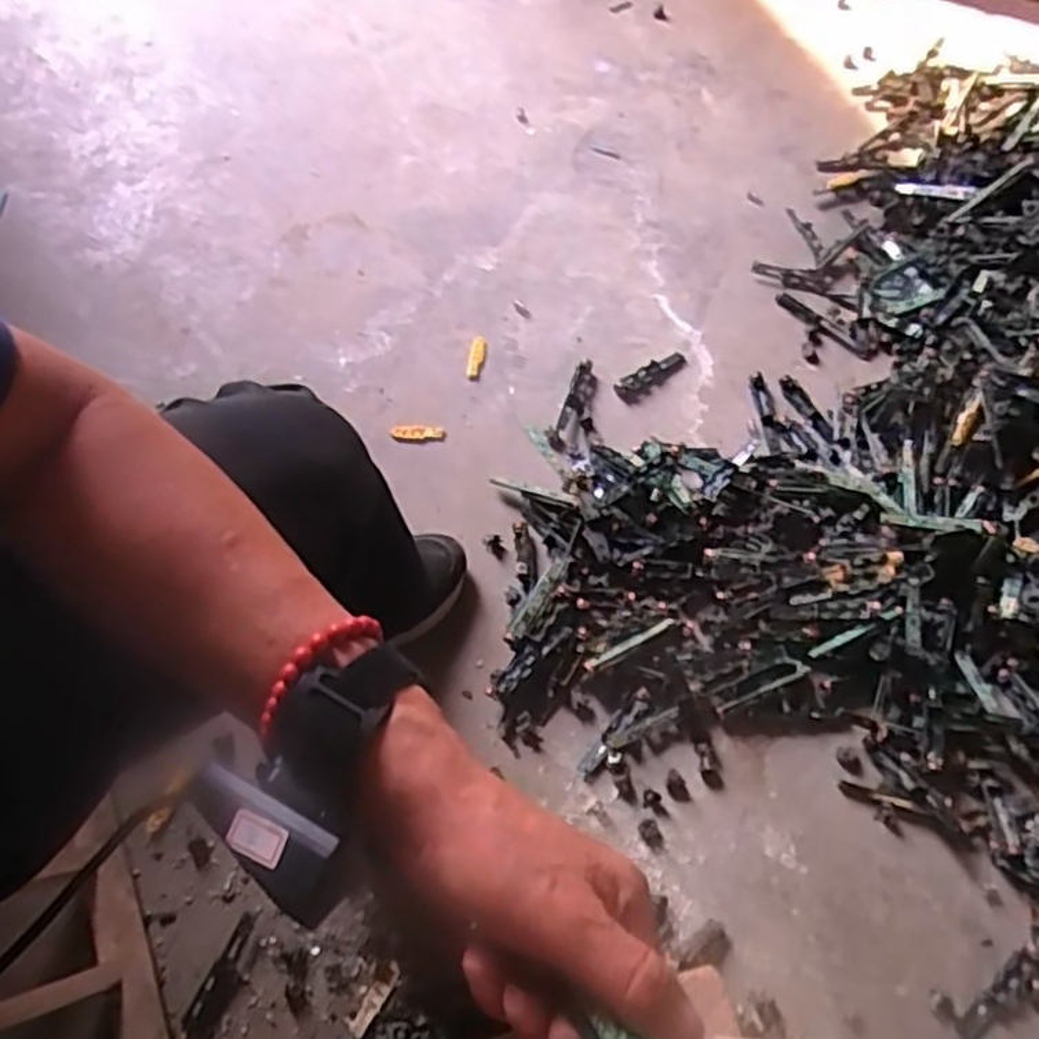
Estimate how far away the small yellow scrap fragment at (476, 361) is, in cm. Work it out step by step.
Edge pixels: (481, 336), (472, 381)
Physical size ≈ 5.8 cm
Size in the image = √((481 − 472)² + (381 − 336)²) = 46 px
Focal length ≈ 810 px
Depth = focal length × physical size / size in the image = 810 × 5.8 / 46 = 102.1 cm
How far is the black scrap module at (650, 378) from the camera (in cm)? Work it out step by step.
Edge pixels: (619, 398), (683, 354)
Physical size ≈ 9.7 cm
Size in the image = √((683 − 619)² + (398 − 354)²) = 78 px
Depth = focal length × physical size / size in the image = 810 × 9.7 / 78 = 100.7 cm
